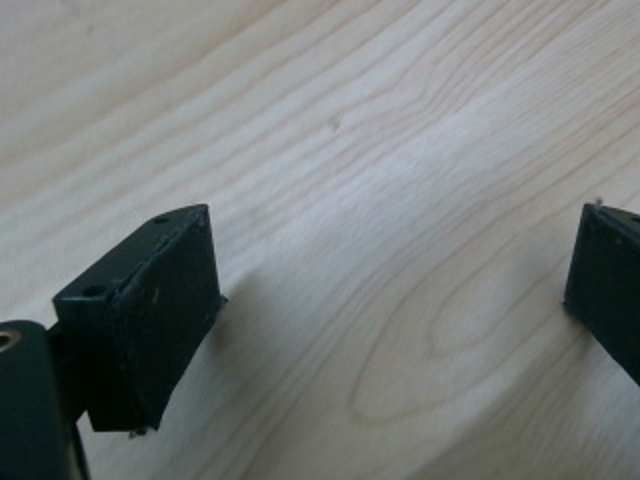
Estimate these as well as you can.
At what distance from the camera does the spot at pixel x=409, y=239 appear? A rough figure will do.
114 mm

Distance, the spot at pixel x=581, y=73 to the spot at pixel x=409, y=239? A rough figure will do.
81 mm

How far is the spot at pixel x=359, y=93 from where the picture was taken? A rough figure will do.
137 mm

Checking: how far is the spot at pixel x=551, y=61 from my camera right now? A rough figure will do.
134 mm

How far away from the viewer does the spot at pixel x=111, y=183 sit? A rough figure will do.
135 mm

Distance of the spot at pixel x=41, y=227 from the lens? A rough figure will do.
131 mm

